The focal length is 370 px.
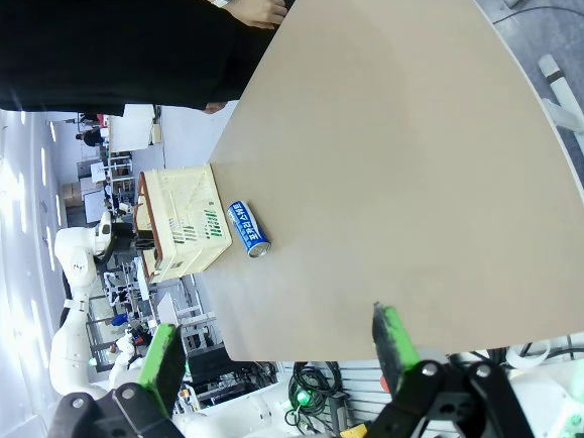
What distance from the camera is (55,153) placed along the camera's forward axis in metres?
4.664

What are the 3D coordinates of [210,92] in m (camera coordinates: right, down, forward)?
(-0.185, -0.289, 0.786)

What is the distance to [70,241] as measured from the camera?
0.904 meters

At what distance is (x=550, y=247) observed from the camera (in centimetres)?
28.8

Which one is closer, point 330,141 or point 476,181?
point 476,181

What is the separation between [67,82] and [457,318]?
0.775 meters

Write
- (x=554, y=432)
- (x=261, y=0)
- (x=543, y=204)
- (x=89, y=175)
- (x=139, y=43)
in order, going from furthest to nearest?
(x=89, y=175) → (x=261, y=0) → (x=139, y=43) → (x=554, y=432) → (x=543, y=204)

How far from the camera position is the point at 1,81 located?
1.685 feet

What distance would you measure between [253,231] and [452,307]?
1.505ft

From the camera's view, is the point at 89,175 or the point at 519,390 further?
the point at 89,175

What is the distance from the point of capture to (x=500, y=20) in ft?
3.292

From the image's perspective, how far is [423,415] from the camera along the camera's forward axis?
3.10 inches

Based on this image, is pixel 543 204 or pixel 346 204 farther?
pixel 346 204

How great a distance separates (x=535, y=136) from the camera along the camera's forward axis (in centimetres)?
28.5

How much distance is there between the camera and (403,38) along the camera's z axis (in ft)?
1.303

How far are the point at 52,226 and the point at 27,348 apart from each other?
79.72 inches

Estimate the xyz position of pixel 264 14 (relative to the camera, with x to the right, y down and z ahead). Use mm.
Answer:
(-56, -440, 701)

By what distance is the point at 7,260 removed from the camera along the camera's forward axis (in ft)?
10.617

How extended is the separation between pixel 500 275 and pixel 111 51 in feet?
2.379

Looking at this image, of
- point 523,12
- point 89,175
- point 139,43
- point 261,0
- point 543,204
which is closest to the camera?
point 543,204

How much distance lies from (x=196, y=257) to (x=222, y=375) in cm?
267.5

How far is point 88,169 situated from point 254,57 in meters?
5.058

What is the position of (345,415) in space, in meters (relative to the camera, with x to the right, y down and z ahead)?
(0.142, 0.509, 0.850)
